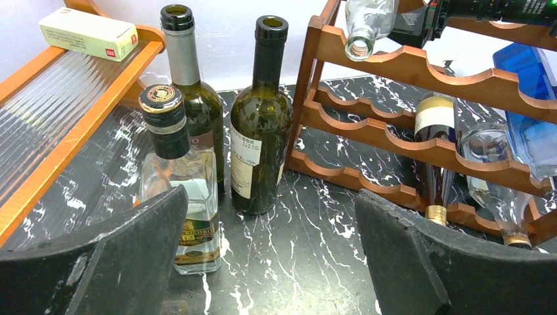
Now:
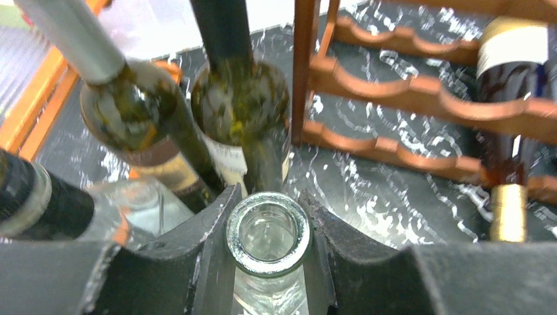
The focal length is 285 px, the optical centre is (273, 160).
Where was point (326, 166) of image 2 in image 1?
[305, 187]
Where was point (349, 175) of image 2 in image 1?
[323, 195]
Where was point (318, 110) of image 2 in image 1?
[301, 147]
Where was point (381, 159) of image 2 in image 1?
[347, 185]
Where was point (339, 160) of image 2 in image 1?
[315, 184]
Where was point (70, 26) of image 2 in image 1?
[185, 53]
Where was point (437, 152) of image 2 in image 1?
[388, 185]
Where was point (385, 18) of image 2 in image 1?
[352, 93]
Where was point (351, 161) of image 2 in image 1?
[324, 186]
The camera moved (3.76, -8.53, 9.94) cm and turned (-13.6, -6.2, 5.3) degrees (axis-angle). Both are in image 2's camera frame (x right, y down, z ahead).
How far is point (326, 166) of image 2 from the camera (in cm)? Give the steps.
Same point in image 1: (305, 187)
Lens distortion: small
Without the rotation = (305, 187) rotated by (13.6, 6.2, -5.3) degrees = (336, 114)
Parallax in y = 114 - 166 = -52 px
Pixels from centre = 114 - 160 = -46 px
Depth = (focal length × move down - pixels from centre × move ahead) / parallax = (285 × (-8.53) - (-46) × 9.94) / (-52) = (-2431.05 - (-457.24)) / (-52) = -1973.81 / (-52) = 38.0 cm
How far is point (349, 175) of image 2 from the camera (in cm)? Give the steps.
Same point in image 1: (323, 195)
Lens distortion: small
Without the rotation = (323, 195) rotated by (13.6, 6.2, -5.3) degrees = (356, 121)
Parallax in y = 121 - 175 = -54 px
Pixels from centre = 121 - 160 = -39 px
Depth = (focal length × move down - pixels from centre × move ahead) / parallax = (285 × (-8.53) - (-39) × 9.94) / (-54) = (-2431.05 - (-387.66)) / (-54) = -2043.39 / (-54) = 37.8 cm
